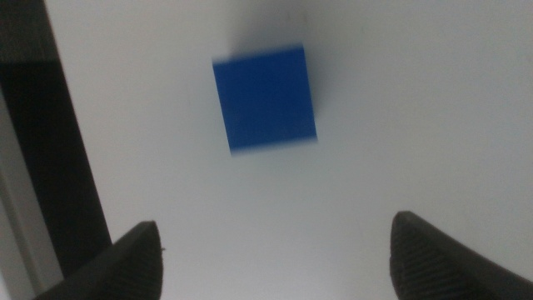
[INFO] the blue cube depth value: 199 millimetres
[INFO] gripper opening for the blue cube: 47 millimetres
